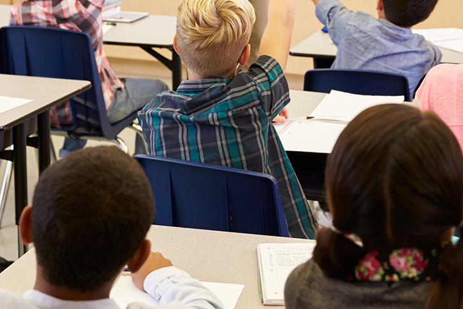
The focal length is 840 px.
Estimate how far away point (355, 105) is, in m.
2.416
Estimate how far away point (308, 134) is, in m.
2.156
